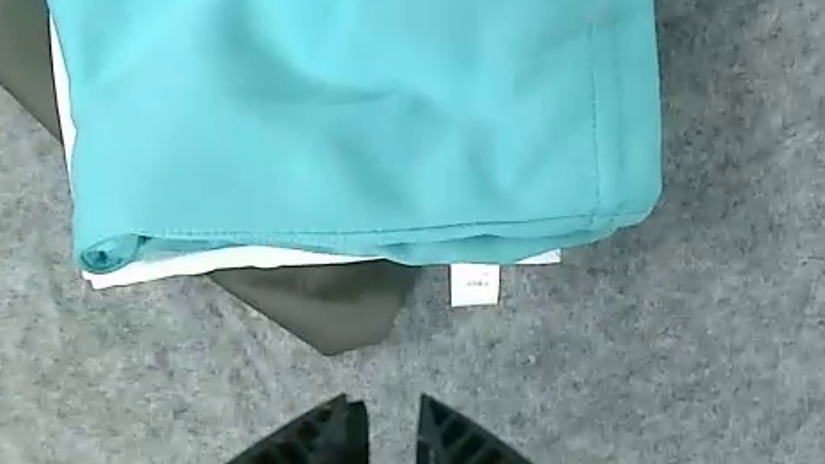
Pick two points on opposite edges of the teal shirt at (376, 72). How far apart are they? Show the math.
True size: about 15.6 cm
Edge pixels: (70, 79), (655, 67)
Size in the image = sqrt((655 - 70)^2 + (79 - 67)^2) = 585 px
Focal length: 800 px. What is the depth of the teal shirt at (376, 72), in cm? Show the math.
Distance from the camera = focal length * true size / size in the image = 800 * 15.6 / 585 = 21.3 cm
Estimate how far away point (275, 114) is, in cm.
20.8
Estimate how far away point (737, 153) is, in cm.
26.8
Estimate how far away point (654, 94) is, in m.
0.20
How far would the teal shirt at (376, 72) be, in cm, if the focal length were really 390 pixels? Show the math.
Distance from the camera = focal length * true size / size in the image = 390 * 15.6 / 585 = 10.4 cm
